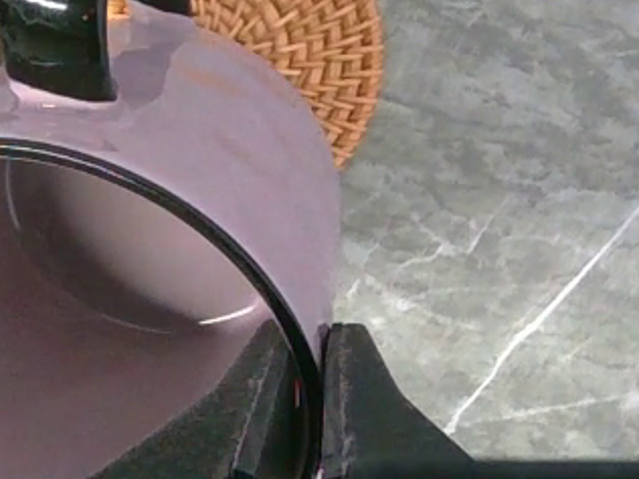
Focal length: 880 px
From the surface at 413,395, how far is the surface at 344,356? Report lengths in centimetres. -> Estimated: 15.3 cm.
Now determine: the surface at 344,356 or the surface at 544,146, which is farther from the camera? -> Looks like the surface at 544,146.
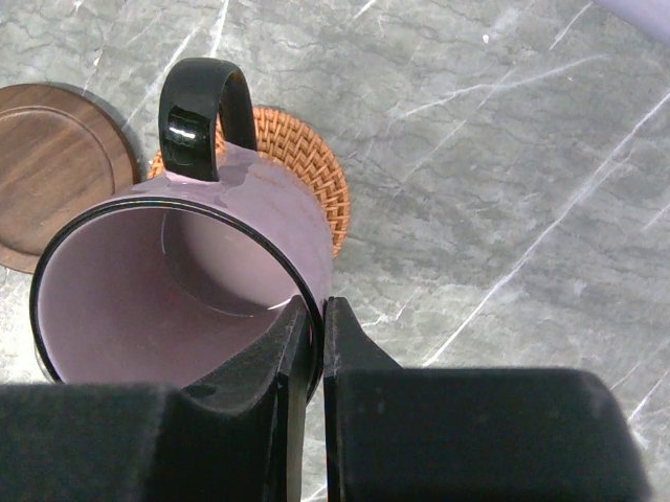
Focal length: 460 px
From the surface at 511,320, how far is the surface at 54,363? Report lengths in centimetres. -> Estimated: 21.3 cm.
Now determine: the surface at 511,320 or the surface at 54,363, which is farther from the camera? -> Looks like the surface at 511,320.
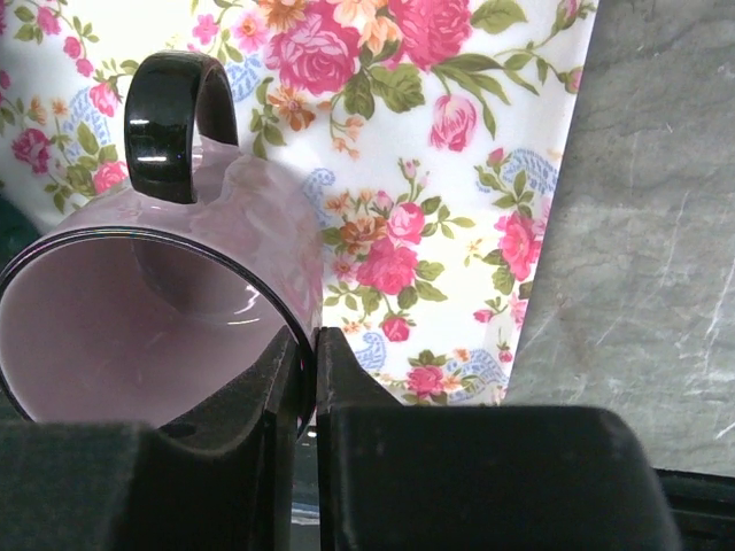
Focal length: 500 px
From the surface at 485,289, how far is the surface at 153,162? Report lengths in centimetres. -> Estimated: 14.0 cm.
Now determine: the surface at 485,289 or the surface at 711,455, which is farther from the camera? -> Looks like the surface at 711,455.
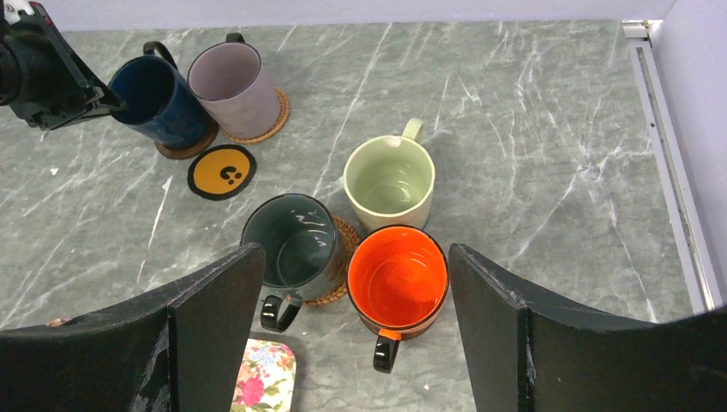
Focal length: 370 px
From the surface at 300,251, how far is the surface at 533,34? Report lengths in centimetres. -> Estimated: 44.2 cm.
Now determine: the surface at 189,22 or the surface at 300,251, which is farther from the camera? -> Looks like the surface at 189,22.
